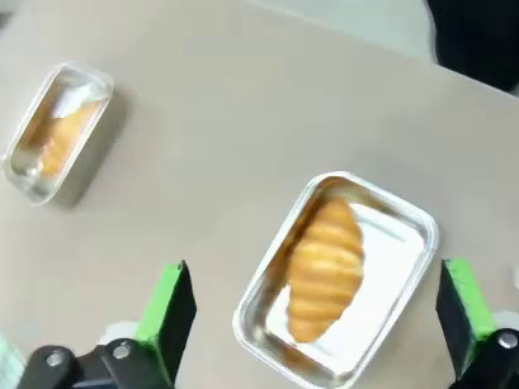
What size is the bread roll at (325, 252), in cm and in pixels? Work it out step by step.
Real size: about 12.2 cm
Endpoints: (325, 203), (325, 330)
Apparent size = 330 - 203 = 127 px
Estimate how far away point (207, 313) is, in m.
0.462
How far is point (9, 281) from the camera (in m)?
0.555
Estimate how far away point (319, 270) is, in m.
0.399
